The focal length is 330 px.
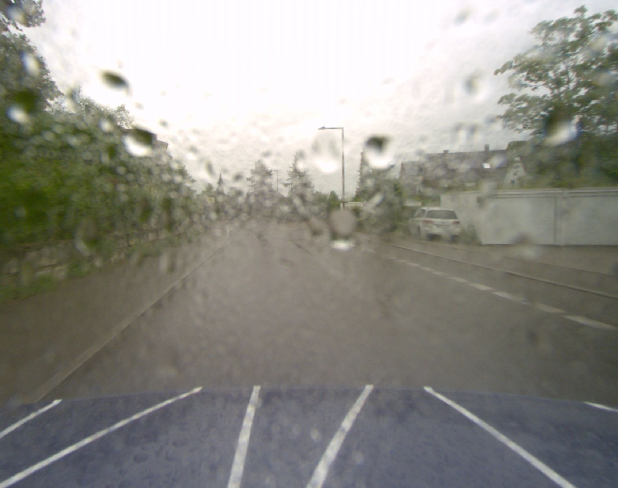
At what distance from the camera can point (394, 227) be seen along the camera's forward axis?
19214 mm

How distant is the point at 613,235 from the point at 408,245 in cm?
799

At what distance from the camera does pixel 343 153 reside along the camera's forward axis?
26325 millimetres

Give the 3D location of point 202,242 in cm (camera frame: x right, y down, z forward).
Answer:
(-646, -7, 1902)

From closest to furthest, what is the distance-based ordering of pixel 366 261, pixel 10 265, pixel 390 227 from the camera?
pixel 10 265 < pixel 366 261 < pixel 390 227

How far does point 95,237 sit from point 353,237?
1383 centimetres

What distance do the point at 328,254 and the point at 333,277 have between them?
16.2 ft

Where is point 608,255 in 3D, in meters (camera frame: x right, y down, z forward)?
(9.61, 0.32, 12.72)

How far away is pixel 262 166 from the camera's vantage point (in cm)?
7112

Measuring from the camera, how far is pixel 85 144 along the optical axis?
51.6ft

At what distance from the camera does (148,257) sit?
38.8ft

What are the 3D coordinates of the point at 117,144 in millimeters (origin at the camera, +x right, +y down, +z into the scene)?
(-13666, -6973, 21244)

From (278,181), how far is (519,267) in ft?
144

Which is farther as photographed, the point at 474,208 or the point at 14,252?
the point at 474,208

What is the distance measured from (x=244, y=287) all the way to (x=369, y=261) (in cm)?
497

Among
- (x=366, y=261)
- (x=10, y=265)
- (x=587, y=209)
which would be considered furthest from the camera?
(x=587, y=209)

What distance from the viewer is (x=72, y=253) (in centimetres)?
715

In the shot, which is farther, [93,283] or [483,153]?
[483,153]

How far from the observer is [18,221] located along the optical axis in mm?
6050

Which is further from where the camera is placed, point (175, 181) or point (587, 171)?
point (175, 181)

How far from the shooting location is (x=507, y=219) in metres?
15.8

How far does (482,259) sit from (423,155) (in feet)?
155

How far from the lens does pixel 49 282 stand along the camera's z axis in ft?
20.5
